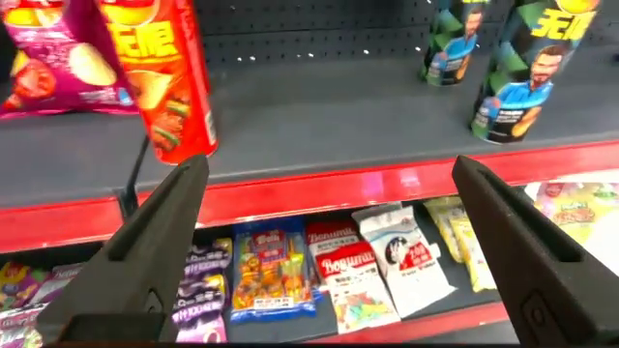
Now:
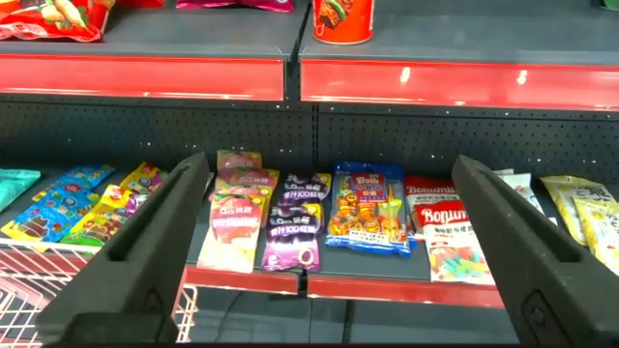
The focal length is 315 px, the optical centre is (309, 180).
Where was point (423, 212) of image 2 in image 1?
[323, 263]
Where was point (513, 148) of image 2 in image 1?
hidden
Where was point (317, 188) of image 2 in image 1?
[219, 255]
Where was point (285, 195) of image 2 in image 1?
[186, 270]
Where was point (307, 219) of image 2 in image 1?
[210, 295]
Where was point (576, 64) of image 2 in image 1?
[393, 167]
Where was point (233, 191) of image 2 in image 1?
hidden
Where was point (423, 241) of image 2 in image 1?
[327, 293]
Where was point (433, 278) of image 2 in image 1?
[340, 330]
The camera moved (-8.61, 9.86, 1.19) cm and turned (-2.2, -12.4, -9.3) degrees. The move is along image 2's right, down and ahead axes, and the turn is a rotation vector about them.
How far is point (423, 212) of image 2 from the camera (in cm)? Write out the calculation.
Same point in image 1: (323, 263)
Lens distortion: small
Without the rotation = (323, 263) rotated by (2.2, 12.4, 9.3) degrees = (379, 259)
Parallax in y = 259 - 212 = 47 px
Pixels from centre = 259 - 180 = 79 px
Depth = (focal length * move down - pixels from centre * move ahead) / parallax = (315 * 9.86 - 79 * 1.19) / 47 = (3105.9 - 94.01) / 47 = 3011.89 / 47 = 64.1 cm
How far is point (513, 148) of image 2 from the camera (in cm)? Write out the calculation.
Same point in image 1: hidden, so can't triangulate
Estimated depth: about 71.1 cm
